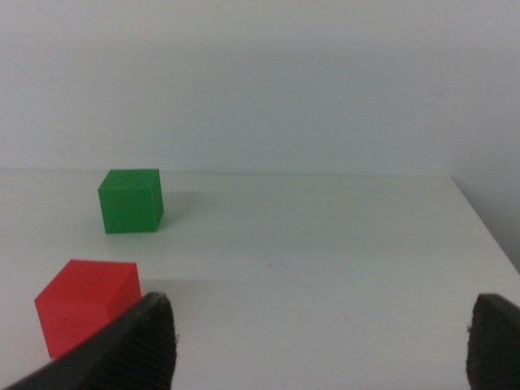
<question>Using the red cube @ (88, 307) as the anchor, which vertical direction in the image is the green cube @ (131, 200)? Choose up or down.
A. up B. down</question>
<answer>A</answer>
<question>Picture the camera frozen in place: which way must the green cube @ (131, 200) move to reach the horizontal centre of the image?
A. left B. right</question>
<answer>B</answer>
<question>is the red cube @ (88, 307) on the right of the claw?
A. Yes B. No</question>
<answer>B</answer>
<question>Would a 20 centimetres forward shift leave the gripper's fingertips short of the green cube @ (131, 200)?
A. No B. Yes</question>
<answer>B</answer>
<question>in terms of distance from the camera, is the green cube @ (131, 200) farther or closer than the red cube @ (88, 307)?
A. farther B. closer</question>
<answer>A</answer>
